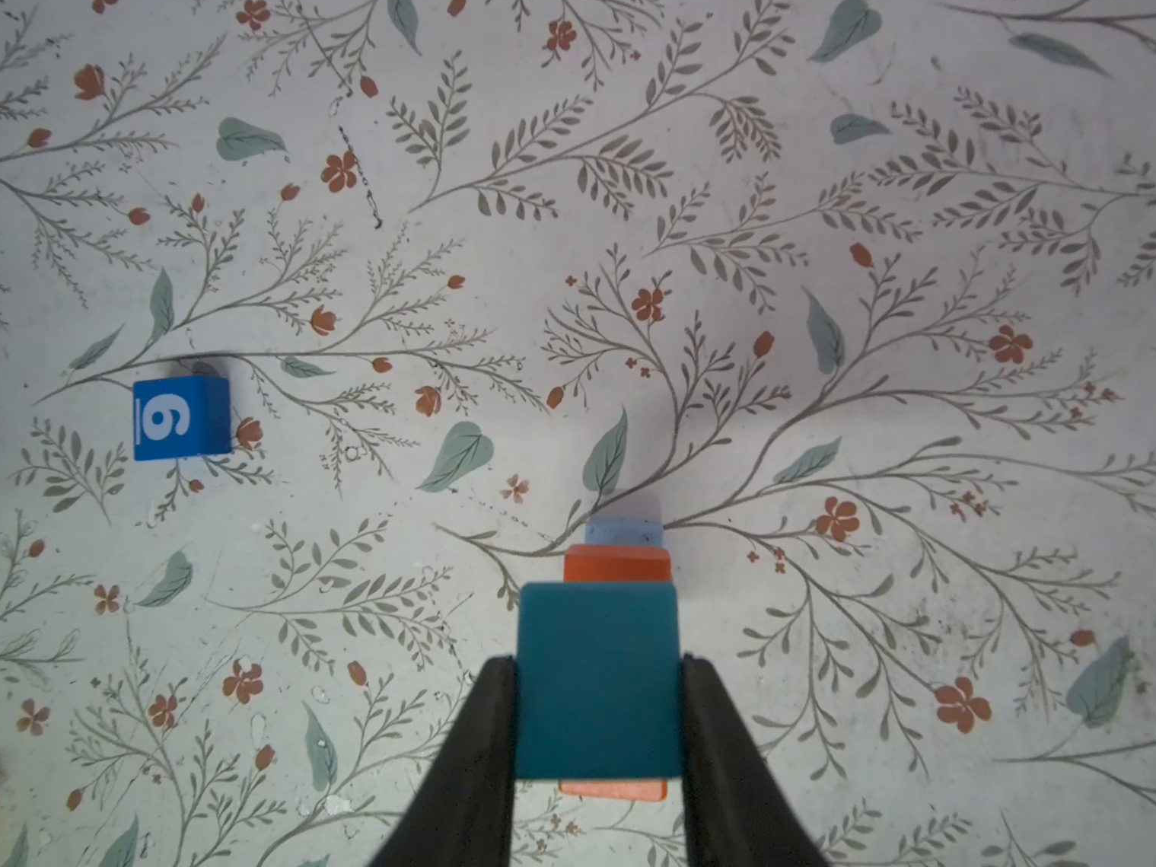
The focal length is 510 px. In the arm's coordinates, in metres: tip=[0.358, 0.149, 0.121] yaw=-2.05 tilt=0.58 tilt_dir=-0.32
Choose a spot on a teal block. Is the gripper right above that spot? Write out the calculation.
Teal block: pixel (597, 630)
Going straight down, the gripper lands at: (594, 689)
Offset right in the image ≈ 0.001 m
Offset up in the image ≈ 0.012 m
Image right, in the arm's axes = (cos(yaw), sin(yaw)) = (cos(-2.05), sin(-2.05)) = (-0.461, -0.887)
Image up, in the arm's axes = (-sin(yaw), cos(yaw)) = (0.887, -0.461)
Move = offset right × image right + offset up × image up = 0.001 × (-0.461, -0.887) + 0.012 × (0.887, -0.461) = (0.010, -0.006) m
Target = tip + move = (0.358, 0.149) + (0.010, -0.006) = (0.368, 0.143) m
Length of the move = √(0.010² + (-0.006)²) = 0.012 m
Lined up (within 0.02 m)? 0.012 < 0.02, so yes
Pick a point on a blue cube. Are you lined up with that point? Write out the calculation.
Blue cube: pixel (181, 408)
Going straight down, the gripper lands at: (594, 689)
Offset right in the image ≈ -0.173 m
Offset up in the image ≈ 0.059 m
Image right, in the arm's axes = (cos(yaw), sin(yaw)) = (cos(-2.05), sin(-2.05)) = (-0.461, -0.887)
Image up, in the arm's axes = (-sin(yaw), cos(yaw)) = (0.887, -0.461)
Move = offset right × image right + offset up × image up = -0.173 × (-0.461, -0.887) + 0.059 × (0.887, -0.461) = (0.132, 0.126) m
Target = tip + move = (0.358, 0.149) + (0.132, 0.126) = (0.490, 0.275) m
Length of the move = √(0.132² + 0.126²) = 0.182 m
Lined up (within 0.02 m)? 0.182 ≥ 0.02, so no
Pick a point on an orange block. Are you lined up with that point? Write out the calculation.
Orange block: pixel (592, 564)
Going straight down, the gripper lands at: (594, 689)
Offset right in the image ≈ -0.006 m
Offset up in the image ≈ 0.013 m
Image right, in the arm's axes = (cos(yaw), sin(yaw)) = (cos(-2.05), sin(-2.05)) = (-0.461, -0.887)
Image up, in the arm's axes = (-sin(yaw), cos(yaw)) = (0.887, -0.461)
Move = offset right × image right + offset up × image up = -0.006 × (-0.461, -0.887) + 0.013 × (0.887, -0.461) = (0.014, -0.001) m
Target = tip + move = (0.358, 0.149) + (0.014, -0.001) = (0.372, 0.148) m
Length of the move = √(0.014² + (-0.001)²) = 0.014 m
Lined up (within 0.02 m)? 0.014 < 0.02, so yes
